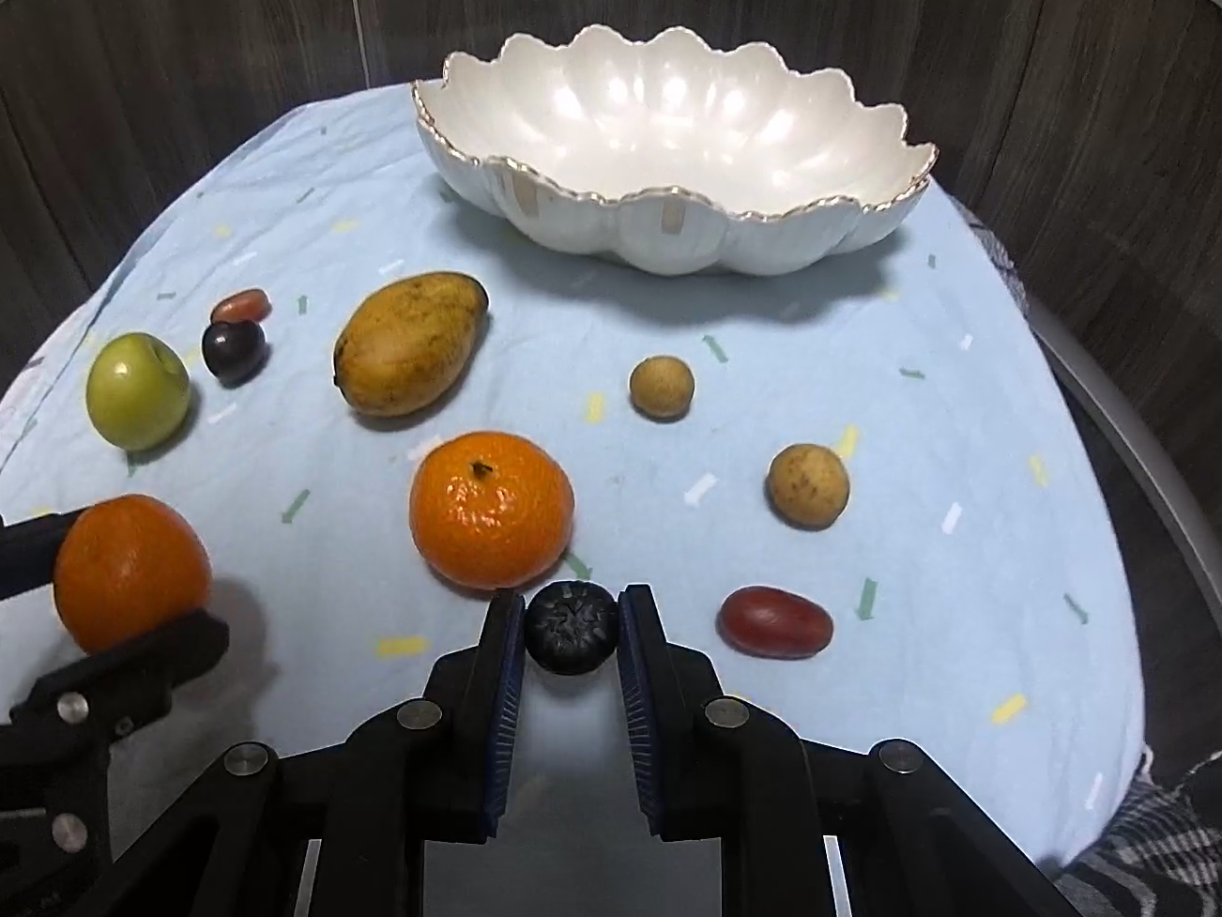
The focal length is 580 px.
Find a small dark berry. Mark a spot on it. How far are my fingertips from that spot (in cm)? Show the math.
Where the fingertips would meet: pixel (573, 610), depth ≈ 12.9 cm
Small dark berry: pixel (572, 623), depth ≈ 11.6 cm
Ahead = object depth - fingertip depth = 11.6 - 12.9 = -1.3 cm
Right of the fingertips ≈ 0.0 cm
Down from the fingertips ≈ -0.1 cm
Distance = √(ahead² + right² + down²) = √((-1.3)² + 0.0² + (-0.1)²) = 1.3 cm
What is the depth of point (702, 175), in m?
0.317
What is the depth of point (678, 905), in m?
0.111
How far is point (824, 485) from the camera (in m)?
0.167
